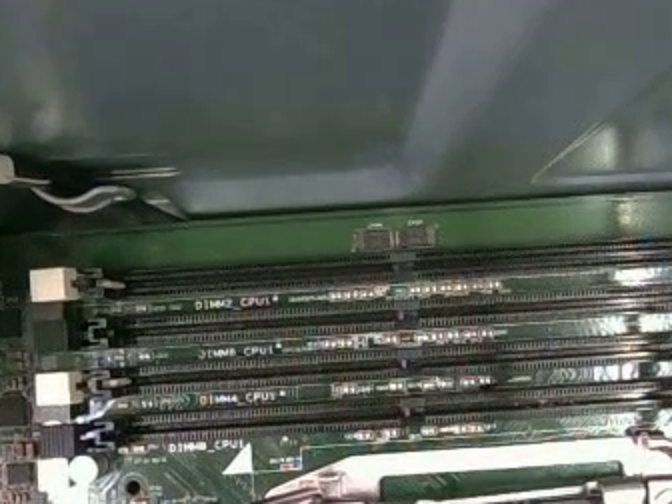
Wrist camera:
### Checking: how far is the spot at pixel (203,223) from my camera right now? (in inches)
6.8 in

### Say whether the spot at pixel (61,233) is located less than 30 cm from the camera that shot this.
Yes

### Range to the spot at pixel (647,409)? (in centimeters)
16.9 cm

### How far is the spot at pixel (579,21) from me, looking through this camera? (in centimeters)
8.6 cm

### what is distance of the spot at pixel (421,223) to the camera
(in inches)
6.8 in

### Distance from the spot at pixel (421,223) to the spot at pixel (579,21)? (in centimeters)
9.0 cm

